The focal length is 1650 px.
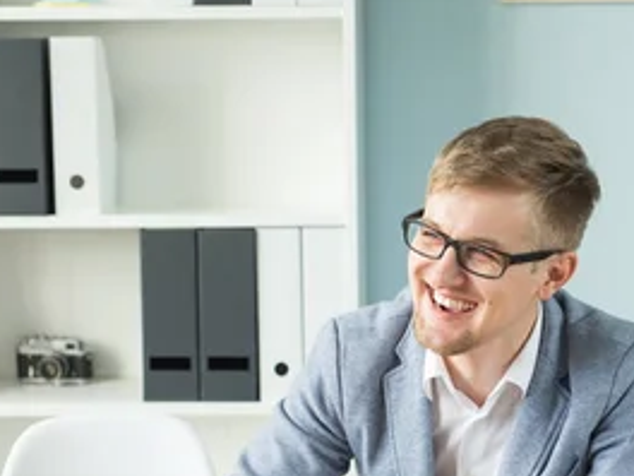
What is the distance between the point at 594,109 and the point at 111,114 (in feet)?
3.03

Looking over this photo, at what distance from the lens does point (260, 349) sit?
2.96 m

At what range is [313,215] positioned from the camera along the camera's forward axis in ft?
9.71

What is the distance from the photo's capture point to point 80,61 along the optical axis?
9.67 feet

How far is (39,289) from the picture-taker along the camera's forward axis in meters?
3.24

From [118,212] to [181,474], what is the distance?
0.80m

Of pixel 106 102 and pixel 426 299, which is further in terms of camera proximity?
pixel 106 102

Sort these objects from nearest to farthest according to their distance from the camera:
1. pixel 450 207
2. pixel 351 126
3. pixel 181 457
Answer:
pixel 450 207
pixel 181 457
pixel 351 126

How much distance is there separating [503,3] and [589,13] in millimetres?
169

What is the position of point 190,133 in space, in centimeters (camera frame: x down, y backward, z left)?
(-20, -321, 24)

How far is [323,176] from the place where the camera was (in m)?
3.20

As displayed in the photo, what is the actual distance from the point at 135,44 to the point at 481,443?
1.39 meters

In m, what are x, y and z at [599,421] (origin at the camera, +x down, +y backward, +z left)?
(0.23, -2.03, -0.35)

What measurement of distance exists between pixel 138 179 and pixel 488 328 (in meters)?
1.36

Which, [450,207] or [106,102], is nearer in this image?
[450,207]

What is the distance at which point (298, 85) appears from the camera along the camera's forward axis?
319 centimetres

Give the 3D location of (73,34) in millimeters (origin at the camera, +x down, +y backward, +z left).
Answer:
(-383, -3191, 460)

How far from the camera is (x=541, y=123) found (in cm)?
207

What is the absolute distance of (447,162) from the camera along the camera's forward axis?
6.66 ft

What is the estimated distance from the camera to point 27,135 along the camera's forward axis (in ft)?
9.69

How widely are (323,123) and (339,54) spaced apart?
5.4 inches

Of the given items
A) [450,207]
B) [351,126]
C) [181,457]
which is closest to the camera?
[450,207]
